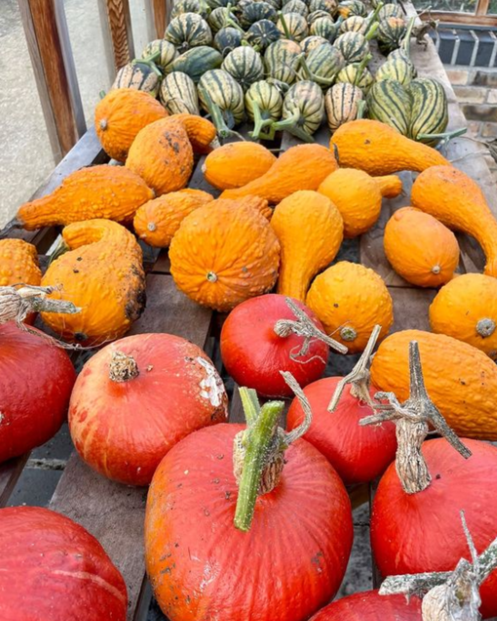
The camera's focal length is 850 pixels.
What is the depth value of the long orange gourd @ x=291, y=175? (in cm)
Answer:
129.4
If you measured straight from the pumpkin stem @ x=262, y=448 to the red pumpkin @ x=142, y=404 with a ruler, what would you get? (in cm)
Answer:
21.3
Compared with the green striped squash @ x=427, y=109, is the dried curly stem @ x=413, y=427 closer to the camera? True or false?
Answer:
True.
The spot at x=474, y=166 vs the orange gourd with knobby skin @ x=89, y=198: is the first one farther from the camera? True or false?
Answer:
True.
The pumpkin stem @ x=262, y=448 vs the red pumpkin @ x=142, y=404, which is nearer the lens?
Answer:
pumpkin stem
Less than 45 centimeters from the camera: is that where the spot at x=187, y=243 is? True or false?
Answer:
False.
